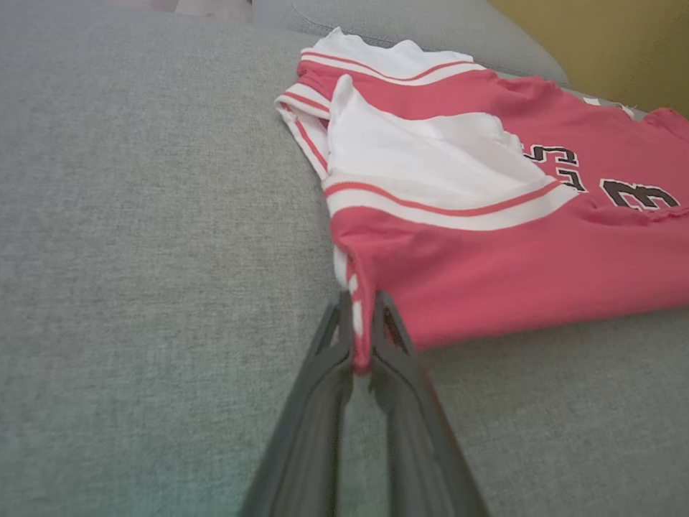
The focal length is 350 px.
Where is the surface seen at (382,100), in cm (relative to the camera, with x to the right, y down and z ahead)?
(2.5, -10.1, 22.8)

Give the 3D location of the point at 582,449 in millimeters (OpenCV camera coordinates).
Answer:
(92, 74, 126)

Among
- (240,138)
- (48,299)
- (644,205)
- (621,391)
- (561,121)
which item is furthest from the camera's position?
(561,121)

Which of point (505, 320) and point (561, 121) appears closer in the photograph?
point (505, 320)

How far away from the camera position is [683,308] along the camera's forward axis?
0.18 meters

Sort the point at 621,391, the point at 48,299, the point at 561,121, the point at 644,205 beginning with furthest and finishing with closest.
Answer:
the point at 561,121, the point at 644,205, the point at 621,391, the point at 48,299

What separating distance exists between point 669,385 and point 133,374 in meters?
0.23

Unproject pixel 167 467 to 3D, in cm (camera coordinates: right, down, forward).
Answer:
(-5.0, 5.8, 9.6)

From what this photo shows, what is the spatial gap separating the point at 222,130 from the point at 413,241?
0.12 m

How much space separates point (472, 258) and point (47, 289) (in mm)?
155

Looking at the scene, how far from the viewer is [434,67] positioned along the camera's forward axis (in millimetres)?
275

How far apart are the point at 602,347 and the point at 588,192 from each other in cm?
10.8

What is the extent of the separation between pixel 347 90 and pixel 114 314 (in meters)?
0.16

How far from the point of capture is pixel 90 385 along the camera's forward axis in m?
0.10

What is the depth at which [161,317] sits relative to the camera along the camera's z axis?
4.70 inches

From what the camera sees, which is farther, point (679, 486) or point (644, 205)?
point (644, 205)

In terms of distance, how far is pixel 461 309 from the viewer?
0.13 meters

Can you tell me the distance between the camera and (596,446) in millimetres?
127

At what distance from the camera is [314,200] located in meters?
0.17

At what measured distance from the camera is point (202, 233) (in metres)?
0.14

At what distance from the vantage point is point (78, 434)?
9.6 cm

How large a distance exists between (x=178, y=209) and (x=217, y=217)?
0.053 feet

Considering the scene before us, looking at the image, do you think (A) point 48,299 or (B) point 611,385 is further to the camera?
(B) point 611,385
